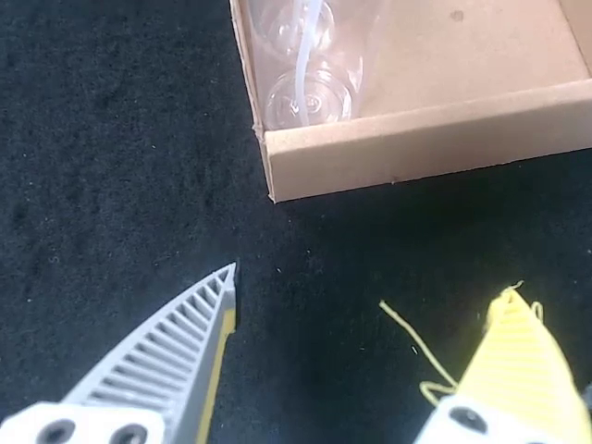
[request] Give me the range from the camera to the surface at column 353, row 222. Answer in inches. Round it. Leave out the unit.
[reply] 7
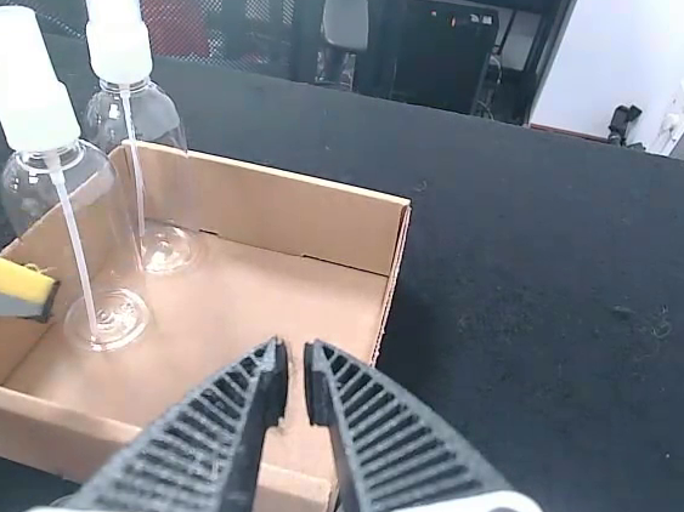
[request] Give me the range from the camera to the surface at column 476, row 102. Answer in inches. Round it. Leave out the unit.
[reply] 54
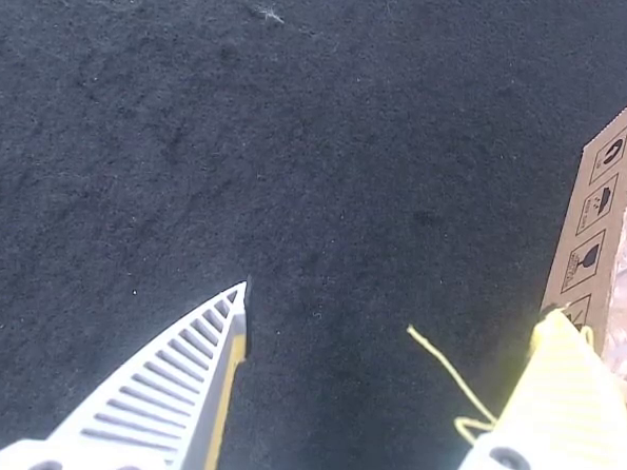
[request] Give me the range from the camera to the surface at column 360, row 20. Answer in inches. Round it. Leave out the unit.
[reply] 11
